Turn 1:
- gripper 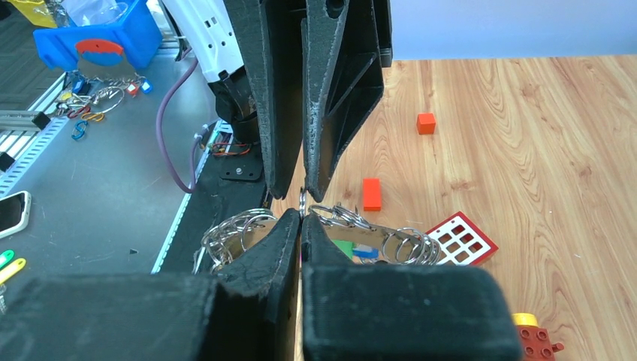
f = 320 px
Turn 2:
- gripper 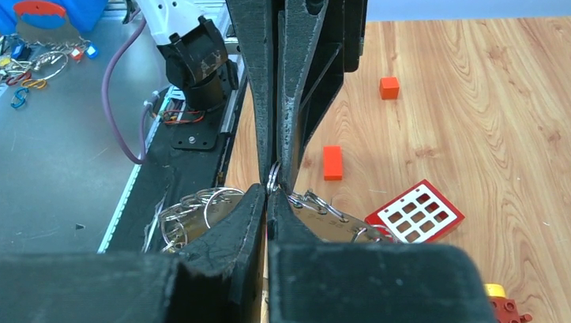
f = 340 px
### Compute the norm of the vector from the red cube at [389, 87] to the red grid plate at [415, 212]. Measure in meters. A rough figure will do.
Approximately 0.22 m.

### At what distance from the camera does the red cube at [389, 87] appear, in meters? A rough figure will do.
Approximately 0.53 m.

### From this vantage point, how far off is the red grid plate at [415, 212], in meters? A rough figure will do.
Approximately 0.40 m.

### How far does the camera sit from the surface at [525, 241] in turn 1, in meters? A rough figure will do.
Approximately 0.42 m.

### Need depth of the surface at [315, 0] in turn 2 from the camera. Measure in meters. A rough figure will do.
Approximately 0.13 m.

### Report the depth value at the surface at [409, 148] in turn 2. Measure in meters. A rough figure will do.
Approximately 0.49 m.

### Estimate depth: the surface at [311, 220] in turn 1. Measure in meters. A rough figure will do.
Approximately 0.13 m.

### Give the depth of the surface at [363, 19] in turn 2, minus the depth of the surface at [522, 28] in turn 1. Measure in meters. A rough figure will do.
-0.49 m.

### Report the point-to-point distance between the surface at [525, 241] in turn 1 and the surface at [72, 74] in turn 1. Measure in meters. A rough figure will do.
Approximately 0.98 m.

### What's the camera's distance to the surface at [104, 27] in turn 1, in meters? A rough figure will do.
Approximately 0.68 m.

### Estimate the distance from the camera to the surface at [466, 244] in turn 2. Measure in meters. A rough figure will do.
Approximately 0.41 m.

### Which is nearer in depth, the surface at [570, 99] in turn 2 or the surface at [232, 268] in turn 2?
The surface at [232, 268] in turn 2.

